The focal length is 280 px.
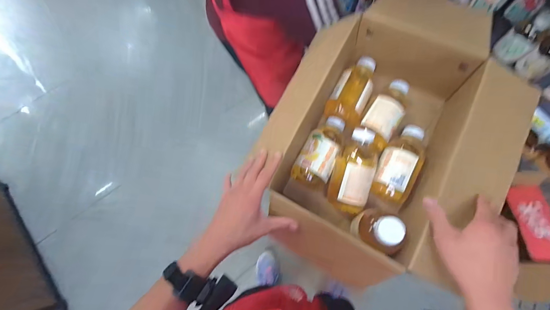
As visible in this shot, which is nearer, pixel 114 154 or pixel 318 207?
pixel 318 207

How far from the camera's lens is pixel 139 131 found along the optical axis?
5.594 feet

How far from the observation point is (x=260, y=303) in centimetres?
57.6

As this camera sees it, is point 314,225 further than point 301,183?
No

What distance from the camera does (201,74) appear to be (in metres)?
1.769

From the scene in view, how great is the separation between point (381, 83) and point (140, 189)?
1.560m

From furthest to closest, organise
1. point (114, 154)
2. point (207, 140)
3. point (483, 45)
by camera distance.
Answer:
point (207, 140), point (114, 154), point (483, 45)

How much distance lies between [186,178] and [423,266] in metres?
1.692

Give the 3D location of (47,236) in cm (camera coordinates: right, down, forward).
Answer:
(-126.4, 44.9, 154.6)

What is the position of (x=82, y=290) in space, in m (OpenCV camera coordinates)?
(-1.065, 0.751, 1.544)

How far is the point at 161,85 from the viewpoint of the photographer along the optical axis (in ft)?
5.867

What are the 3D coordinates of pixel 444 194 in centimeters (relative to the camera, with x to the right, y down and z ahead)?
(25.5, 6.0, 42.0)

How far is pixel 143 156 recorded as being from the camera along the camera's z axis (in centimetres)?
171.4

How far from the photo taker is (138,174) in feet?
5.569

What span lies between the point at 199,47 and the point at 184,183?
0.888 m

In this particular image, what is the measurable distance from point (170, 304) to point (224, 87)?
1623 millimetres

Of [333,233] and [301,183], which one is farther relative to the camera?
[301,183]

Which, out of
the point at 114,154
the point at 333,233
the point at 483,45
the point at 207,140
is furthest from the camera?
the point at 207,140

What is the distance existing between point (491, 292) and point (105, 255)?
5.992 feet

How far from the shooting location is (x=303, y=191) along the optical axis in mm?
571

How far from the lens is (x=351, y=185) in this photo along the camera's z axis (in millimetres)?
513

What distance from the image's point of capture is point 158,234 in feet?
5.811

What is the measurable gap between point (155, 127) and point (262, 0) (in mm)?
1340
